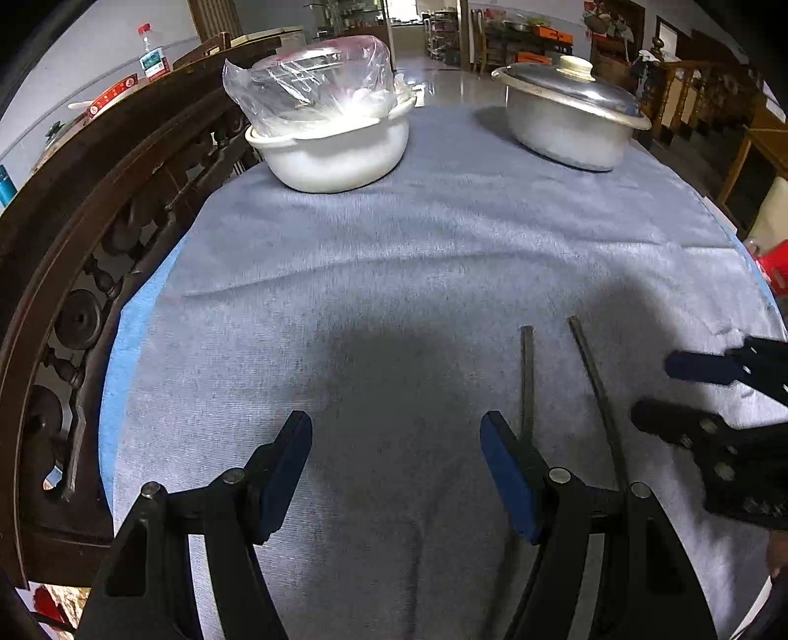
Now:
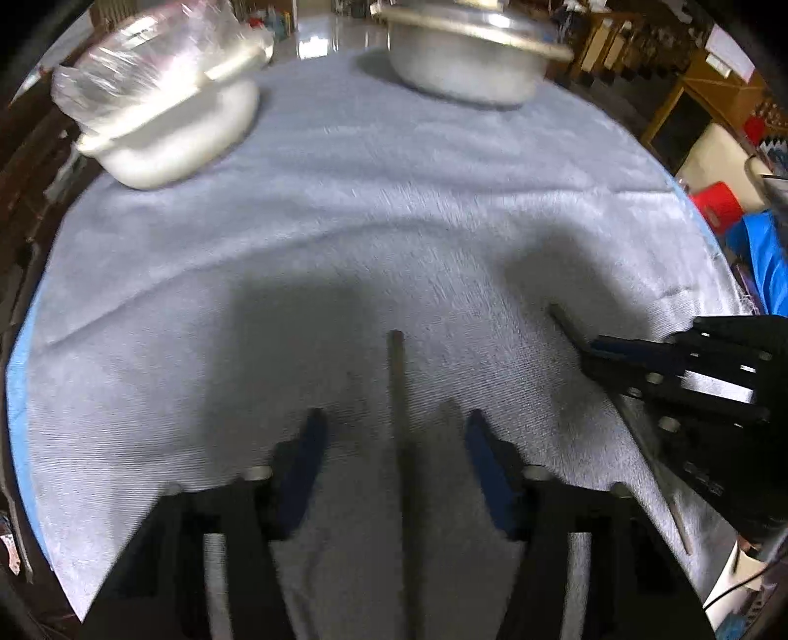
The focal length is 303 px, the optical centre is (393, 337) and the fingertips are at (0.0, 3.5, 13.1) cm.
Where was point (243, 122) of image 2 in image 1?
[397, 155]
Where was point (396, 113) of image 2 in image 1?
[517, 169]
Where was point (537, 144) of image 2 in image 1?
[623, 204]
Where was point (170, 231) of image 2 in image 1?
[336, 230]
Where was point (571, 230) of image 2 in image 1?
[648, 275]
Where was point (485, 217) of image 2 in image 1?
[587, 258]
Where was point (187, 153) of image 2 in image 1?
[356, 171]
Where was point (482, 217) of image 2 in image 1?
[585, 257]
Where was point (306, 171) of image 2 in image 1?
[450, 204]
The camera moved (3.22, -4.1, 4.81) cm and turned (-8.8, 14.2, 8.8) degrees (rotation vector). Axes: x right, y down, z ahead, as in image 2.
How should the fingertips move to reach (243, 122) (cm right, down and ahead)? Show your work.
In image 1: (397, 155)
Lens distortion: too large to triangulate
Depth ≈ 18.0 cm
Right of the camera ≈ -12.4 cm
Down from the camera ≈ -17.8 cm
Offset = (right, down, depth) - fingertips = (-12.4, -17.8, 18.0) - (0.0, 3.5, 13.1) = (-12.4, -21.3, 4.9) cm
Between the fingers? no
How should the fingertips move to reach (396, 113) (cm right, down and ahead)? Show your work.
In image 1: (517, 169)
Lens distortion: too large to triangulate
Depth ≈ 21.3 cm
Right of the camera ≈ 0.3 cm
Down from the camera ≈ -19.7 cm
Offset = (right, down, depth) - fingertips = (0.3, -19.7, 21.3) - (0.0, 3.5, 13.1) = (0.3, -23.2, 8.2) cm
Between the fingers? no
